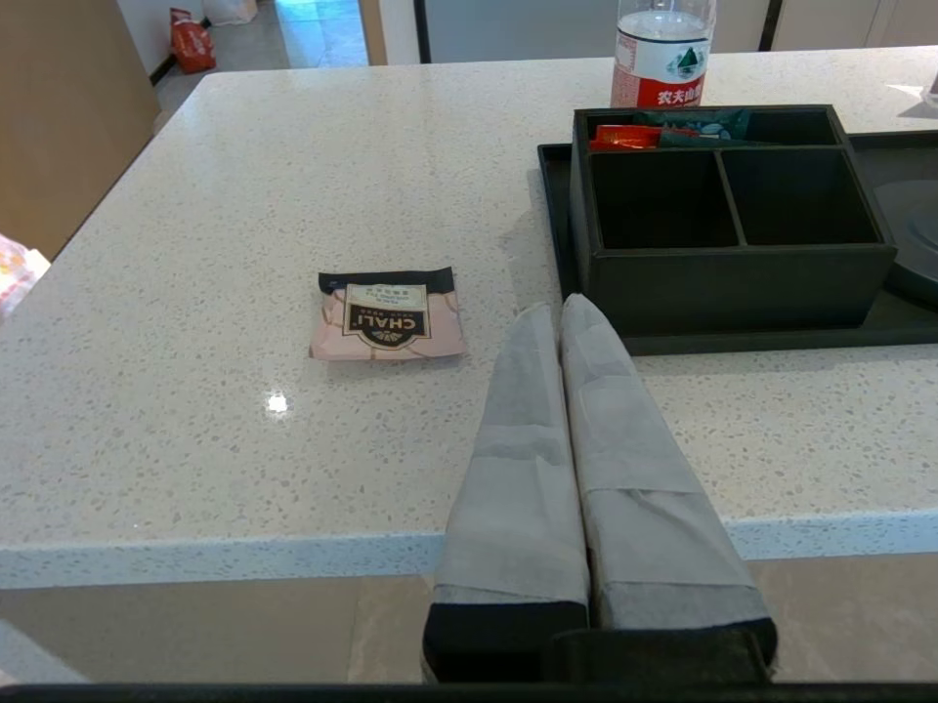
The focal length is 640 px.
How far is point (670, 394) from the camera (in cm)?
35.0
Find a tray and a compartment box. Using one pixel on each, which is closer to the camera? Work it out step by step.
Tray: pixel (899, 154), depth ≈ 53.2 cm
Compartment box: pixel (729, 235), depth ≈ 35.2 cm
Depths: 35.2 < 53.2
Answer: compartment box
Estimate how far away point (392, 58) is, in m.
1.854
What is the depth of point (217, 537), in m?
0.296
